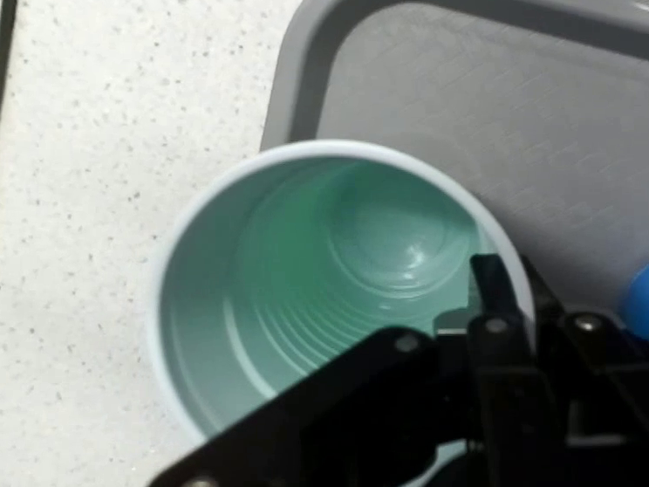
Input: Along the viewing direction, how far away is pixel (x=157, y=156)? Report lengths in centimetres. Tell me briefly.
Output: Along the camera's viewing axis, pixel (x=157, y=156) is 30.8 cm out.
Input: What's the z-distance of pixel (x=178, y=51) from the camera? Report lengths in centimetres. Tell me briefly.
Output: Looking through the camera, pixel (x=178, y=51) is about 29.4 cm away.
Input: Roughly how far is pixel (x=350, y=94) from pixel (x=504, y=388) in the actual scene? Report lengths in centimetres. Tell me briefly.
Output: Going straight from pixel (x=350, y=94) to pixel (x=504, y=388) covers 20.4 cm.
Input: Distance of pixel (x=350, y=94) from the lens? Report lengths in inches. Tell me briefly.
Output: From where the picture was taken, pixel (x=350, y=94) is about 11.0 in away.
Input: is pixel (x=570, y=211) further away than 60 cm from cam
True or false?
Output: false
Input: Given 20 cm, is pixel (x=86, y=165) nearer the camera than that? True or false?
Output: false
